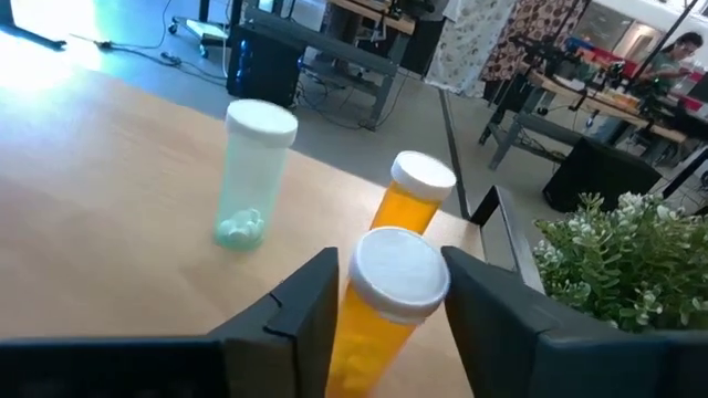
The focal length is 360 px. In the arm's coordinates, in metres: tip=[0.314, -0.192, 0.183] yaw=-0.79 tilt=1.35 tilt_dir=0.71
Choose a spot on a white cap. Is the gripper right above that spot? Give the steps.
White cap: at (399, 274)
Where the gripper would land: (395, 260)
Gap right in the picture ≈ -0.002 m
Gap up in the picture ≈ -0.015 m
Picture right, in the arm's axes = (cos(yaw), sin(yaw)) = (cos(-0.79), sin(-0.79)) = (0.704, -0.710)
Picture up, in the arm's axes = (-sin(yaw), cos(yaw)) = (0.710, 0.704)
Move = gap right × picture right + gap up × picture up = -0.002 × (0.704, -0.710) + (-0.015) × (0.710, 0.704) = (-0.012, -0.009) m
Goal = tip + move = (0.314, -0.192) + (-0.012, -0.009) = (0.302, -0.201) m
Distance to move = √((-0.012)² + (-0.009)²) = 0.015 m
Lined up (within 0.02 m)? 0.015 < 0.02, so yes
